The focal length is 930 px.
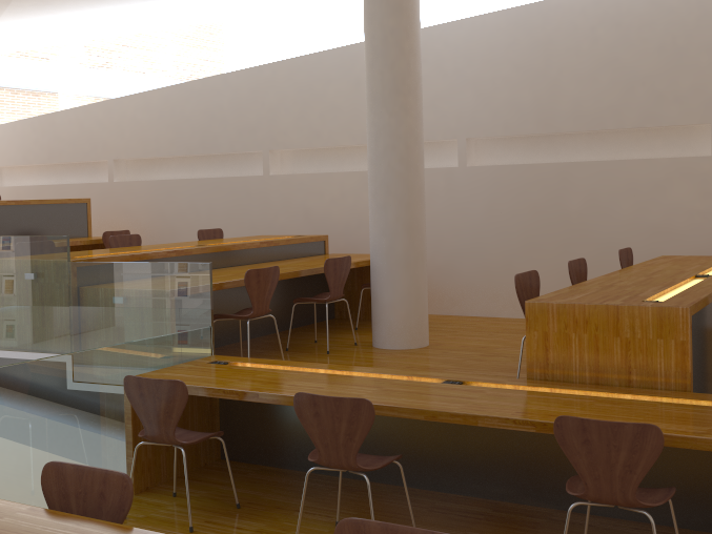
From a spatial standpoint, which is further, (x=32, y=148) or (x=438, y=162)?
(x=32, y=148)

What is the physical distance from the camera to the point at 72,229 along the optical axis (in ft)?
31.8

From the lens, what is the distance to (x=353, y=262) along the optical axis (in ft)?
25.0

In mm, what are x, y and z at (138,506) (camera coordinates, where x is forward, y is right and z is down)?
(4696, -1087, 1191)

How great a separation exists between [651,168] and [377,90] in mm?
2523

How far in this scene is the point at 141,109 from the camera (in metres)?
10.4

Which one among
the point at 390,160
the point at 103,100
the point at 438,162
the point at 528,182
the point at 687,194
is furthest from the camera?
the point at 103,100

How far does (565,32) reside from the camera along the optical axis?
8.00m

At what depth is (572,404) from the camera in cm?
402

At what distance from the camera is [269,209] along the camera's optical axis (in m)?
9.67

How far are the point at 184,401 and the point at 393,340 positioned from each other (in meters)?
2.84

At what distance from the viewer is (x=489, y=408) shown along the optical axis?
13.1 feet

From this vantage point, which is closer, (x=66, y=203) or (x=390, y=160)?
(x=390, y=160)

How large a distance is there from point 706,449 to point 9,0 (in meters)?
8.71

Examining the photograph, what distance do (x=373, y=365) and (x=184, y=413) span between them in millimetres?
1549

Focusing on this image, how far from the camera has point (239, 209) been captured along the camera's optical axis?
9873 mm

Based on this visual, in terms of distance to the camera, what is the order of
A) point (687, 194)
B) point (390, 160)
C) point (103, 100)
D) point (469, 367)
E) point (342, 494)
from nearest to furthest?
point (342, 494) < point (469, 367) < point (390, 160) < point (687, 194) < point (103, 100)

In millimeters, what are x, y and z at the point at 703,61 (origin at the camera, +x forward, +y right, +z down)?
(7483, 2790, -1654)

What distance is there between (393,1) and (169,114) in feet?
13.9

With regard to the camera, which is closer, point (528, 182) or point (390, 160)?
point (390, 160)

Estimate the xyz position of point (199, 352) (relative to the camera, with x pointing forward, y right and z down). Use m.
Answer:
(5.42, -0.91, 0.50)

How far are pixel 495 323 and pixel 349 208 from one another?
1960 mm

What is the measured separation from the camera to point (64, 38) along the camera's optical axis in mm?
11106
